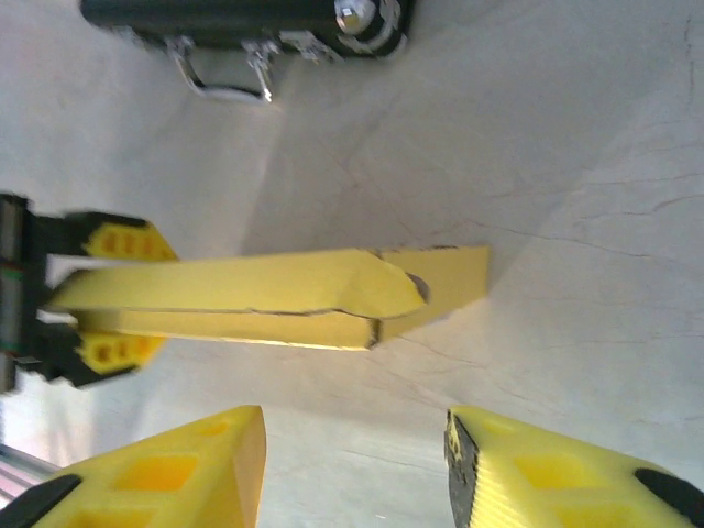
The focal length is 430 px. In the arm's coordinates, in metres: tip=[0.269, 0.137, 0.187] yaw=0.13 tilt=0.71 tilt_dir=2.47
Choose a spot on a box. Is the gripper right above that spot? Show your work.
Box: pixel (253, 297)
Spot straight below the gripper: (513, 335)
Error right in the image ≈ -0.059 m
Error up in the image ≈ 0.026 m
Image right, in the arm's axes = (cos(yaw), sin(yaw)) = (cos(0.13), sin(0.13)) = (0.992, 0.130)
Image up, in the arm's axes = (-sin(yaw), cos(yaw)) = (-0.130, 0.992)
Move = error right · image right + error up · image up = -0.059 · (0.992, 0.130) + 0.026 · (-0.130, 0.992) = (-0.062, 0.018) m
Target = tip + move = (0.269, 0.137) + (-0.062, 0.018) = (0.207, 0.155) m
Distance to move = √((-0.062)² + 0.018²) = 0.065 m
Lined up (within 0.02 m)? 0.065 ≥ 0.02, so no
